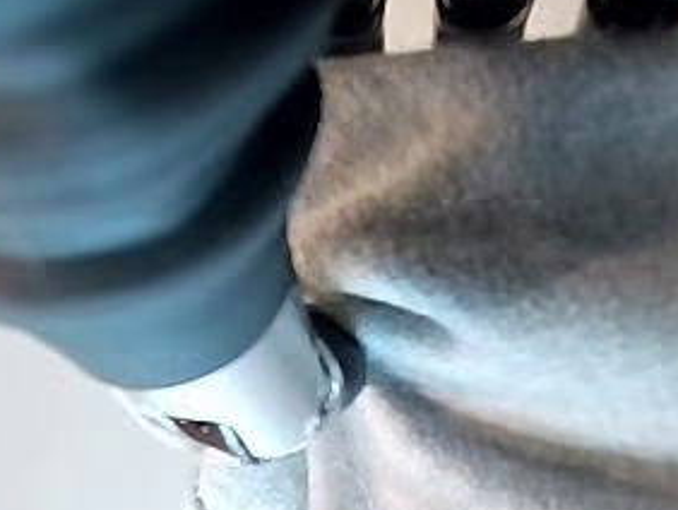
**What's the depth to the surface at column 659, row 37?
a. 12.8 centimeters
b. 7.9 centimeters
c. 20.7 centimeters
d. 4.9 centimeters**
a.

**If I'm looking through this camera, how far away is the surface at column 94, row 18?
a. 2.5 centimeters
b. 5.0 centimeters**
b.

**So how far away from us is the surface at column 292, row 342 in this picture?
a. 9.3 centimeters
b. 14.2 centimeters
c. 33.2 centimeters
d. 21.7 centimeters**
a.

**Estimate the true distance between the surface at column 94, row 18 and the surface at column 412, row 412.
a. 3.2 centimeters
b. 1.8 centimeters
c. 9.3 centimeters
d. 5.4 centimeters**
c.

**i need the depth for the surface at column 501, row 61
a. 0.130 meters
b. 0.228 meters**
a.

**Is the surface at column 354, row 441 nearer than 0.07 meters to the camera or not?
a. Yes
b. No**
b.

